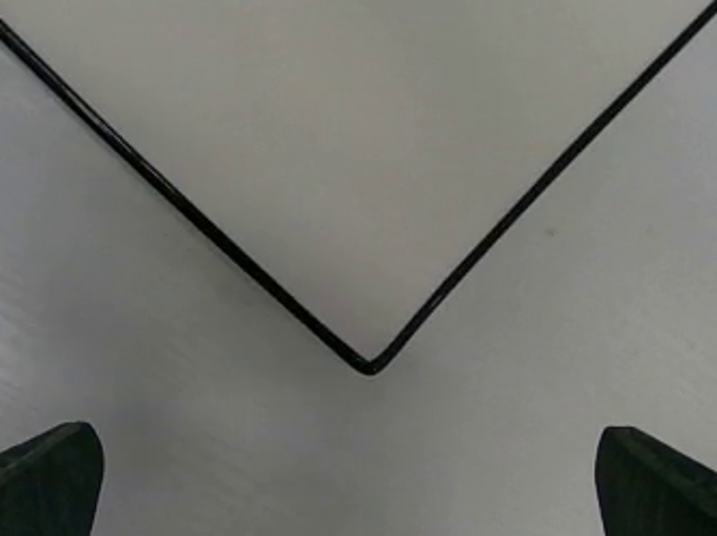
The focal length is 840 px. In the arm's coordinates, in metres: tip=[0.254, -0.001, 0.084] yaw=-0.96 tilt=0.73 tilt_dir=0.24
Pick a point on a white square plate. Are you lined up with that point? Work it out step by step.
White square plate: pixel (348, 56)
Where the gripper would land, going straight down: (272, 356)
Offset right in the image ≈ 0.020 m
Offset up in the image ≈ 0.074 m
Image right, in the arm's axes = (cos(yaw), sin(yaw)) = (cos(-0.96), sin(-0.96)) = (0.574, -0.819)
Image up, in the arm's axes = (-sin(yaw), cos(yaw)) = (0.819, 0.574)
Move = offset right * image right + offset up * image up = 0.020 * (0.574, -0.819) + 0.074 * (0.819, 0.574) = (0.072, 0.026) m
Goal = tip + move = (0.254, -0.001) + (0.072, 0.026) = (0.326, 0.025) m
Distance to move = sqrt(0.072^2 + 0.026^2) = 0.077 m
Lined up (within 0.02 m)? 0.077 >= 0.02, so no
